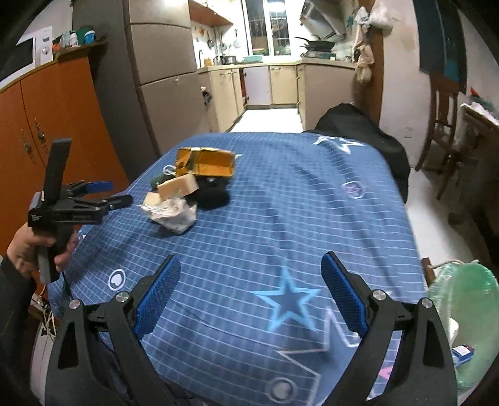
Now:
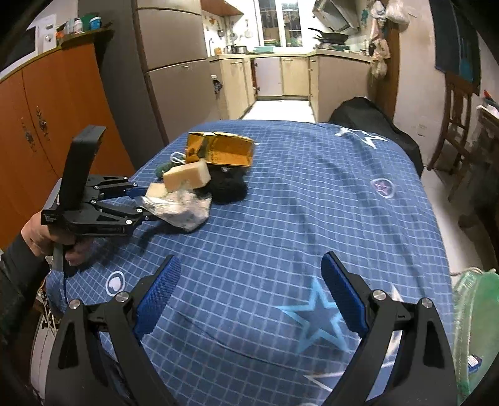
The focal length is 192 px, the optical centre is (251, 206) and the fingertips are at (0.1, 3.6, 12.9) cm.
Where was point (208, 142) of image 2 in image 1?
[195, 156]
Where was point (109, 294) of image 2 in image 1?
[112, 289]
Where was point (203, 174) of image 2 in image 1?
[191, 183]
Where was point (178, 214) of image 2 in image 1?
[172, 217]
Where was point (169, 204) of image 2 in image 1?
[164, 209]
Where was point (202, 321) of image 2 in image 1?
[191, 305]
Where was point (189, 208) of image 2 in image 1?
[181, 211]
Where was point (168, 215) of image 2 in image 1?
[164, 219]
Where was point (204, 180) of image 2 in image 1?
[192, 189]
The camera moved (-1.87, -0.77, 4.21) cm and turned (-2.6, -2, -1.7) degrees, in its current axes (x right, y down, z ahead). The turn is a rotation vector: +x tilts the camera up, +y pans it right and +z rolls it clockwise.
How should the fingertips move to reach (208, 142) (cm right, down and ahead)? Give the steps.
Same point in image 1: (195, 156)
Lens distortion: small
Without the rotation = (195, 156) rotated by (2.6, 2, 1.7) degrees = (203, 146)
Disparity in x = 203 - 208 = -5 px, too small to triangulate
Depth by eye ≈ 25.1 cm
Right of the camera ≈ -6.0 cm
Down from the camera ≈ -8.9 cm
Offset = (right, down, depth) - fingertips = (-6.0, -8.9, 25.1) - (0.1, 3.6, 12.9) = (-6.1, -12.5, 12.2) cm
Between the fingers? no
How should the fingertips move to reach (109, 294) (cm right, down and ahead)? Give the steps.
Same point in image 1: (112, 289)
Lens distortion: too large to triangulate
Depth by eye ≈ 17.4 cm
Right of the camera ≈ -17.9 cm
Down from the camera ≈ 11.1 cm
Offset = (right, down, depth) - fingertips = (-17.9, 11.1, 17.4) - (0.1, 3.6, 12.9) = (-18.0, 7.5, 4.5) cm
Between the fingers? no
